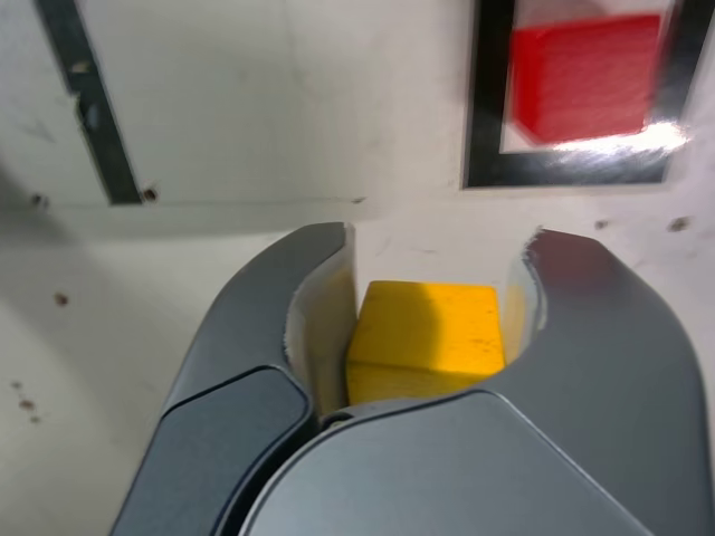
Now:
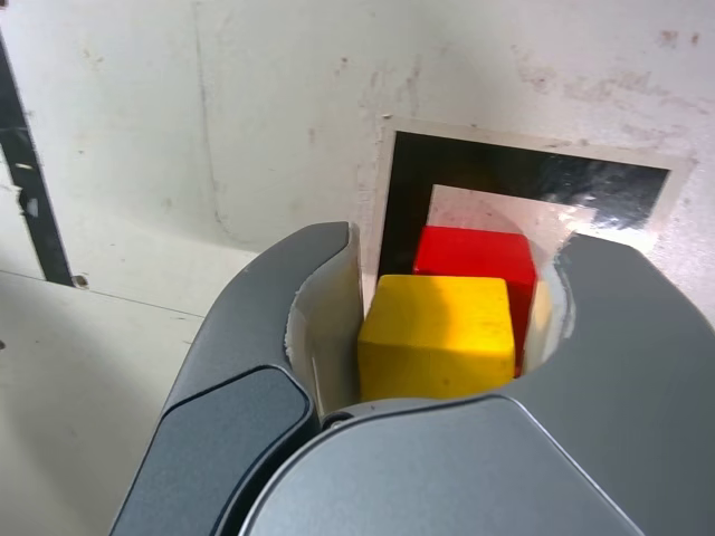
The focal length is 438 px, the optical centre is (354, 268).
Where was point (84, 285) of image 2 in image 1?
[153, 199]
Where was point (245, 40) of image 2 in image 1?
out of view
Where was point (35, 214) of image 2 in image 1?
[95, 125]
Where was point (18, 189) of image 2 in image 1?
[75, 100]
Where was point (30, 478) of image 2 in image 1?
[105, 455]
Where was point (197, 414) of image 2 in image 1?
on the gripper
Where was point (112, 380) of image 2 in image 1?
[189, 307]
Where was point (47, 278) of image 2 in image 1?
[112, 201]
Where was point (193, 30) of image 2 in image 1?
out of view
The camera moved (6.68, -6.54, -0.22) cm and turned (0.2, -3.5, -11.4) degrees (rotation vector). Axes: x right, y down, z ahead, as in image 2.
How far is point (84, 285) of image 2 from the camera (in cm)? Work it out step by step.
Match in image 1: (153, 199)
Lens distortion: small
Without the rotation = (153, 199) rotated by (-0.2, 3.5, 11.4) degrees = (201, 167)
Disparity in y = 167 − 285 = -118 px
Pixels from centre = 167 − 268 = -101 px
Depth = (focal length × move down − pixels from centre × move ahead) ÷ disparity = (438 × (-6.54) − (-101) × (-0.22)) ÷ (-118) = (-2864.52 − 22.22) ÷ (-118) = -2886.74 ÷ (-118) = 24.5 cm
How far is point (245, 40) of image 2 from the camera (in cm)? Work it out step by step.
Match in image 1: out of view, so can't triangulate
Estimated depth ≈ 16.1 cm
